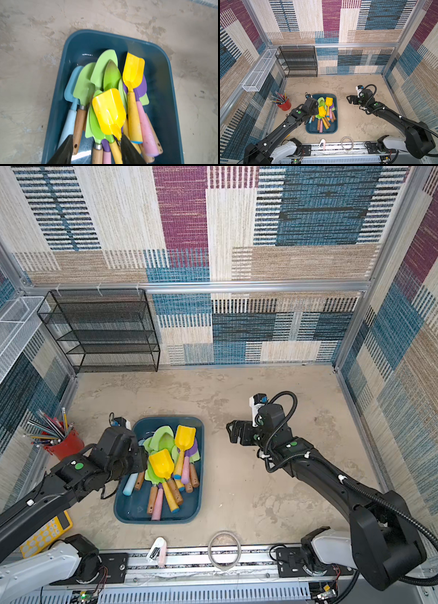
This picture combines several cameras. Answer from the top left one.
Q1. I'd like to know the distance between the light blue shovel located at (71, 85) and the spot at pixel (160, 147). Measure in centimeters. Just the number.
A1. 22.6

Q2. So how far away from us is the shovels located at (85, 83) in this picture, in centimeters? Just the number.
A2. 20.6

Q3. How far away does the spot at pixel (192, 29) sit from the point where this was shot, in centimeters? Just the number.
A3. 37.9

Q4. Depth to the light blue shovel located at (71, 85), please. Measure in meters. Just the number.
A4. 0.185

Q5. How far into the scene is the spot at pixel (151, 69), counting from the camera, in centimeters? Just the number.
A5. 27.3

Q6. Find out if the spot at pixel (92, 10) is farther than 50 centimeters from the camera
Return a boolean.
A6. False

